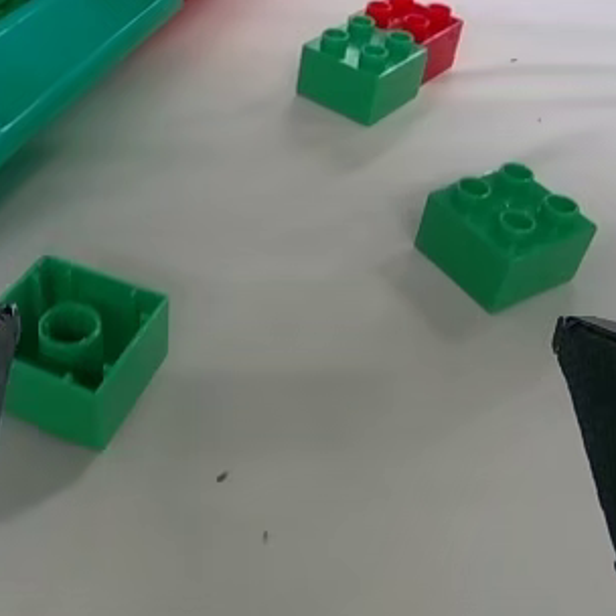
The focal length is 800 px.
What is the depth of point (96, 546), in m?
0.155
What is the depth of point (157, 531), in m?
0.157
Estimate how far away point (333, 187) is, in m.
0.245
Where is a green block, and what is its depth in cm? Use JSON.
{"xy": [509, 238], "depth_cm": 19.9}
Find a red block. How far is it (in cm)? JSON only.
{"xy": [432, 25], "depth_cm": 29.1}
